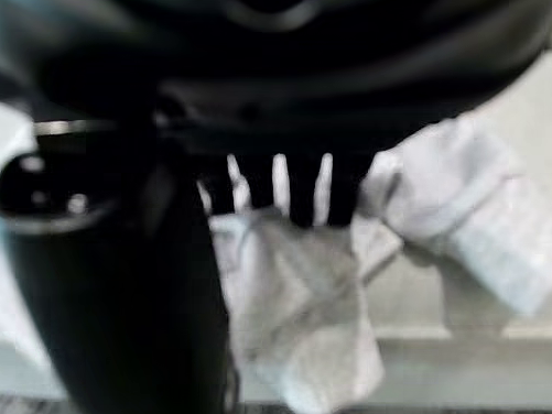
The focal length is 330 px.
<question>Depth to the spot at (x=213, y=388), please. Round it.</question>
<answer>7 centimetres.</answer>
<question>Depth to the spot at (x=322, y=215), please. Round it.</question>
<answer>15 centimetres.</answer>
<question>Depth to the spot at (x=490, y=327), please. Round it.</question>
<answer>15 centimetres.</answer>
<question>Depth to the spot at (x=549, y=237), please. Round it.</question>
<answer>13 centimetres.</answer>
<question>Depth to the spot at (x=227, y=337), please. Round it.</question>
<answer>8 centimetres.</answer>
